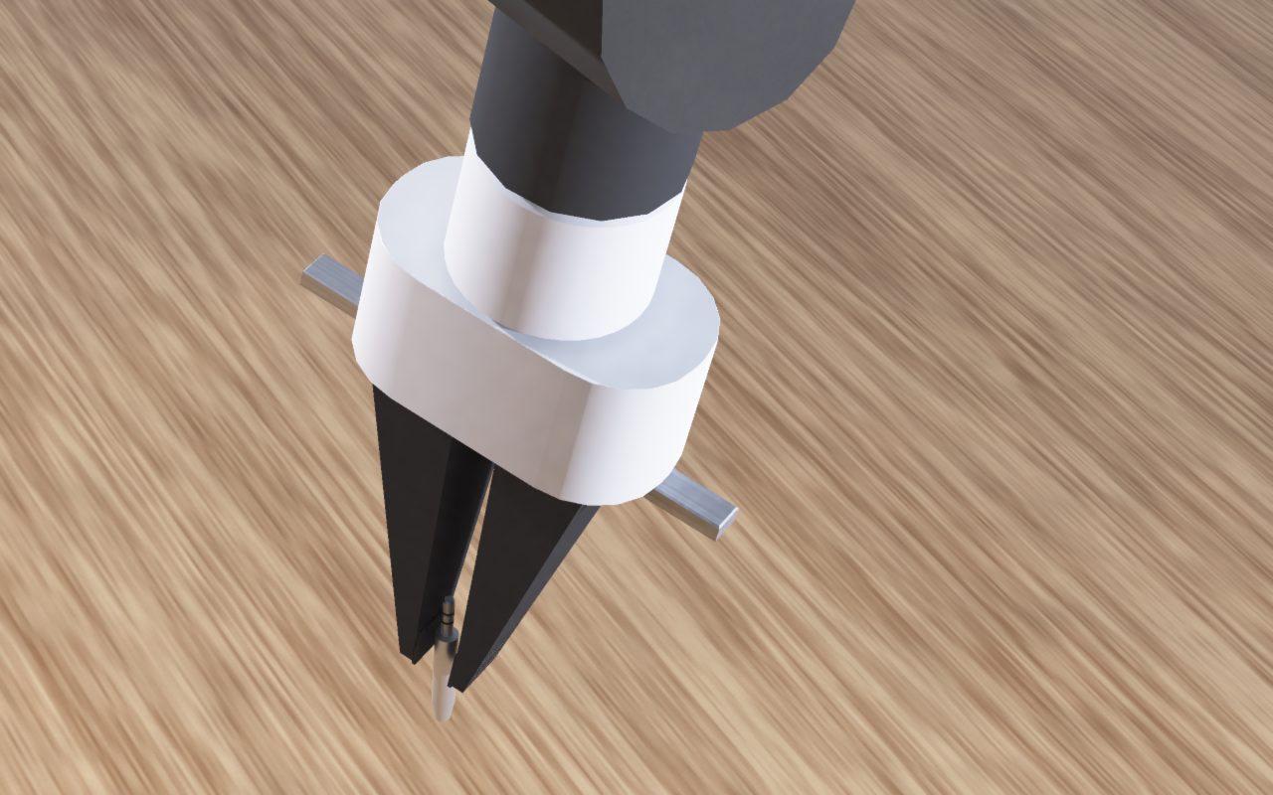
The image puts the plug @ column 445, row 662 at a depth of 3.3 ft.
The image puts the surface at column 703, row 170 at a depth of 6.2 ft.
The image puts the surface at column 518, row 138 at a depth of 2.8 ft.
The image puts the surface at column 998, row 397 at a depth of 5.7 ft.
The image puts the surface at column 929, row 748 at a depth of 4.6 ft.
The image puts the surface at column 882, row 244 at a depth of 6.1 ft.
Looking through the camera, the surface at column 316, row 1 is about 6.5 ft away.
